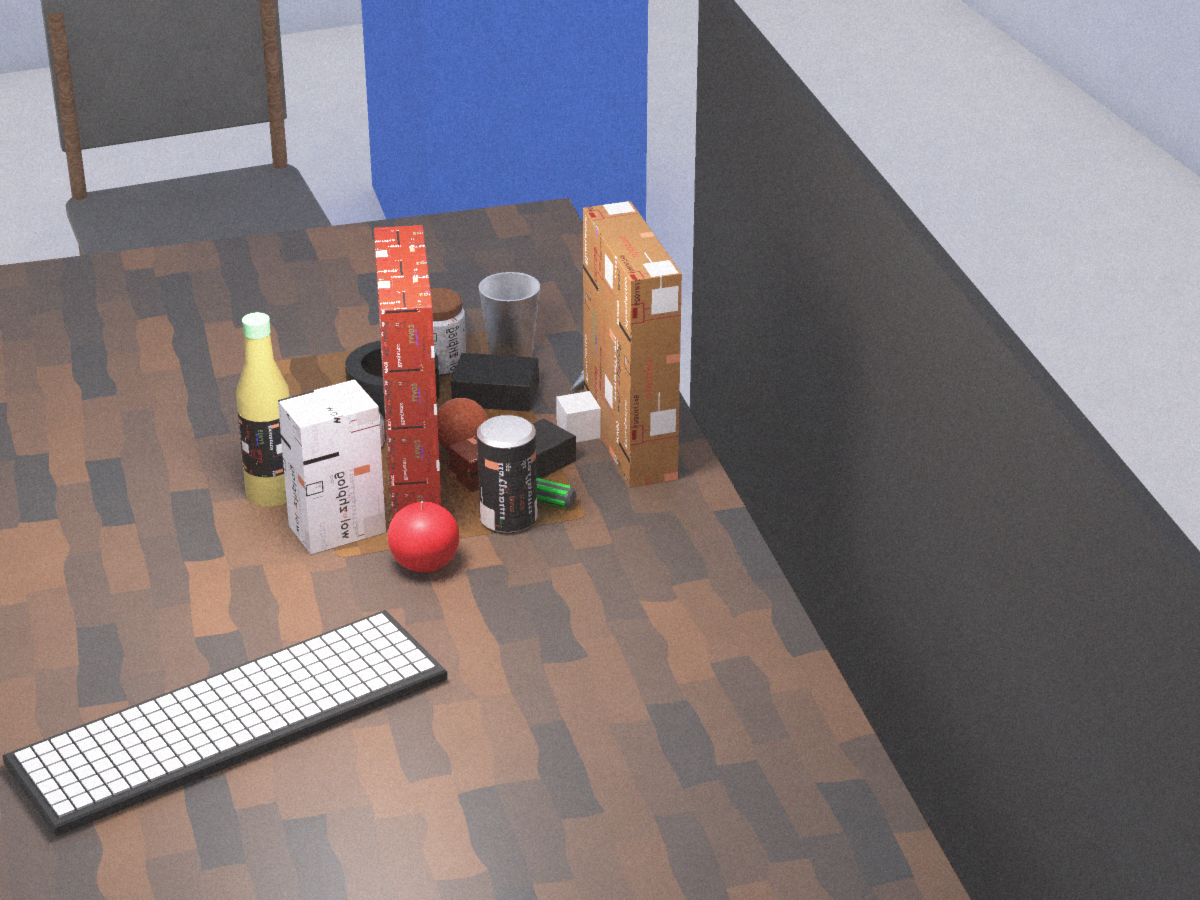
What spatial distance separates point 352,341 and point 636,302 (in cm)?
55.8

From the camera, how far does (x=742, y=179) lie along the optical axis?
3211 mm

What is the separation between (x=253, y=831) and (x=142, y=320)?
103.9 cm

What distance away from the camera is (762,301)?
10.498 ft

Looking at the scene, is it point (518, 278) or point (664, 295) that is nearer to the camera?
point (664, 295)

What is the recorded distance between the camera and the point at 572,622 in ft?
8.27

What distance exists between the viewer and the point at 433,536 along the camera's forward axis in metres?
2.56

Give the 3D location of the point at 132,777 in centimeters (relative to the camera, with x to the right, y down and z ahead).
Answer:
(-45.5, 31.9, 227.9)

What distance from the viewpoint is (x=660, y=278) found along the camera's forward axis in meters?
2.61

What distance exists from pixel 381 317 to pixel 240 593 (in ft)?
1.13

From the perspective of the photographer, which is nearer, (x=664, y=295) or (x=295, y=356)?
(x=664, y=295)

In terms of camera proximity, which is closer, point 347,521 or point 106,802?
point 106,802

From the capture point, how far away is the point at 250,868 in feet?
7.20

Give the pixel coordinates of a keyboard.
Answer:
(220, 721)

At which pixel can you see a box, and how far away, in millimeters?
[496,381], 2877 millimeters

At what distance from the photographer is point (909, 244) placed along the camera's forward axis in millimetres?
2624

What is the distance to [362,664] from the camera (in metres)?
2.43

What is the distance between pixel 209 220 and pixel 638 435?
1.76 metres

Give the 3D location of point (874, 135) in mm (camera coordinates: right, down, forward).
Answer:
(662, -759, 5649)
